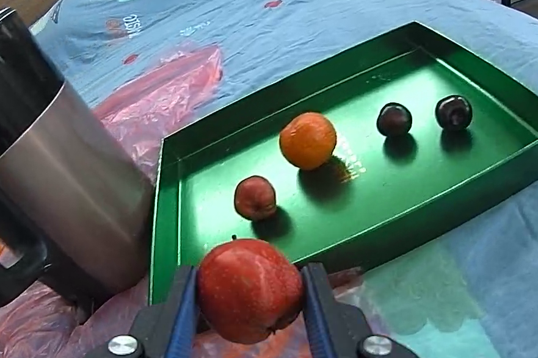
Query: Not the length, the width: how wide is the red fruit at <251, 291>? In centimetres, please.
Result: 3.2 centimeters
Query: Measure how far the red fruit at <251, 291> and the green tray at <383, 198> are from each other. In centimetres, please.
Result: 17.0 centimeters
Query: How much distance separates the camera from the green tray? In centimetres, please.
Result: 24.8 centimeters
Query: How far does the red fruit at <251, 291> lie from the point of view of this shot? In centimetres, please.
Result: 10.5 centimeters
